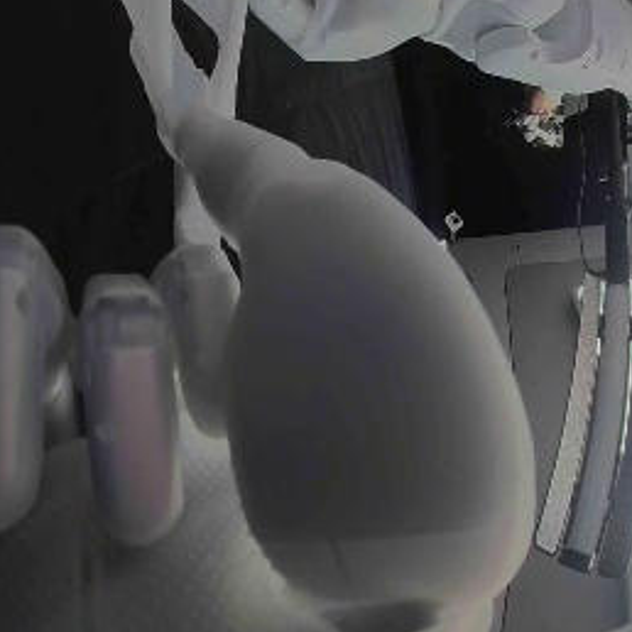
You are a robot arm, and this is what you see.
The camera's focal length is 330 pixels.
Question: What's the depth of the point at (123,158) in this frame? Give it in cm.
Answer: Around 50.1 cm.

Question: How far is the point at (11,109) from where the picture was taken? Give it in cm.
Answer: The depth is 30.8 cm.

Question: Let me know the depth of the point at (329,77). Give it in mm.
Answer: Depth: 1248 mm.

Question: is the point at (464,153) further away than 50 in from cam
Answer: Yep.

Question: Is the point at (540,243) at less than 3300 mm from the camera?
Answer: Yep.

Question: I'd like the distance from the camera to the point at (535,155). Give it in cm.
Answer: Close to 222.9 cm.

